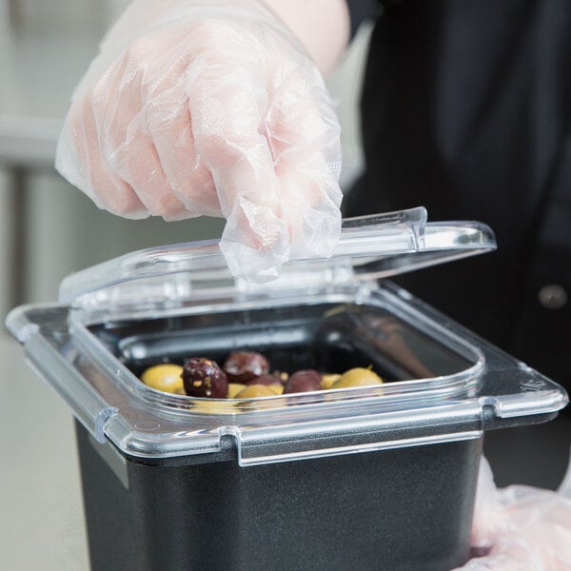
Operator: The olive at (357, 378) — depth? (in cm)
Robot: 51.2 cm
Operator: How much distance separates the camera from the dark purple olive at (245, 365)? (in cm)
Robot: 53.1 cm
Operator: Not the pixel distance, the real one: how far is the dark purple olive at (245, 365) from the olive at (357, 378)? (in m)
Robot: 0.044 m
